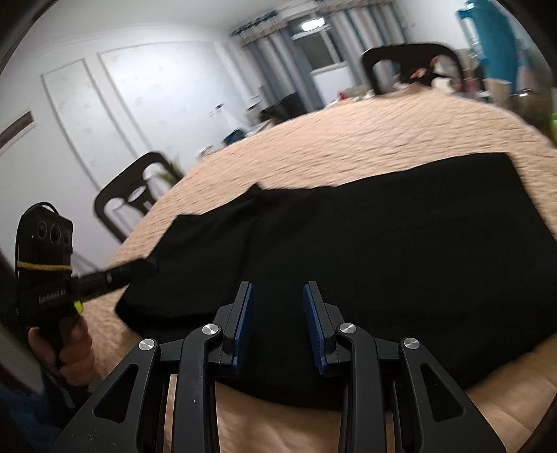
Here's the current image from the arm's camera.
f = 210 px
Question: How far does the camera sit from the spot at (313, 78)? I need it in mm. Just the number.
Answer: 3345

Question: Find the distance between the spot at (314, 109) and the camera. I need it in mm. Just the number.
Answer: 3754

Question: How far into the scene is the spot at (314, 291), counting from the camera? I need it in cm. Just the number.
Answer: 10.8

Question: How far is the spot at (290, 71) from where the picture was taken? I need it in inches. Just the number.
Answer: 130.9

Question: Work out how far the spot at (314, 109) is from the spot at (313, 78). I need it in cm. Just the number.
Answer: 68.3

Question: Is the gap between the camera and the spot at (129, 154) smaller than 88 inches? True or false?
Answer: True

